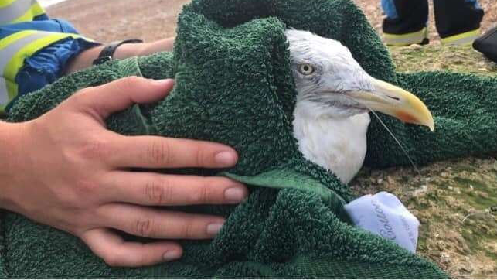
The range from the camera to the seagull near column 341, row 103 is 59 cm.
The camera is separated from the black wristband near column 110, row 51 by 80 cm.
